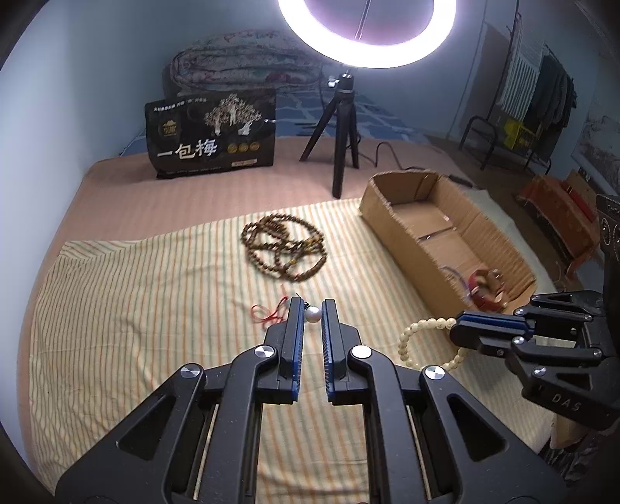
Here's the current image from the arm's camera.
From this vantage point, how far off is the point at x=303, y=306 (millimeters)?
roughly 114 millimeters
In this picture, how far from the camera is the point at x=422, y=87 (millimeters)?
roughly 1467 millimeters
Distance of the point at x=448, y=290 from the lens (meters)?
roughly 0.211 meters
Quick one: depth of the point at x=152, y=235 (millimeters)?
roughly 284 millimeters
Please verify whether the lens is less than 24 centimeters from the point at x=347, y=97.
no
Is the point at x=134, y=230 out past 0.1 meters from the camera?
yes
